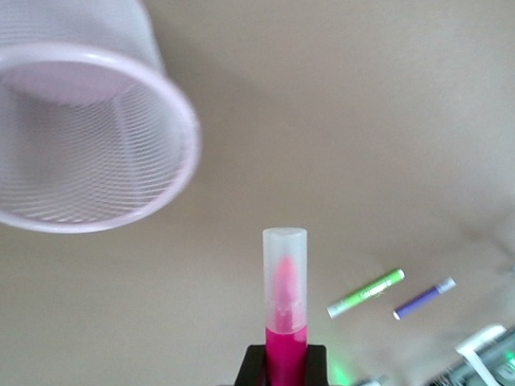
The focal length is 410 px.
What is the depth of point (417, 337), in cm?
105.0
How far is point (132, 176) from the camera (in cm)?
20.2
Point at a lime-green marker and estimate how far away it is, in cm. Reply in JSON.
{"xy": [393, 277], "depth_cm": 63.2}
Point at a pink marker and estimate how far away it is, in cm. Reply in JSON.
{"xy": [284, 243], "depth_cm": 14.2}
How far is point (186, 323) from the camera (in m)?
0.491
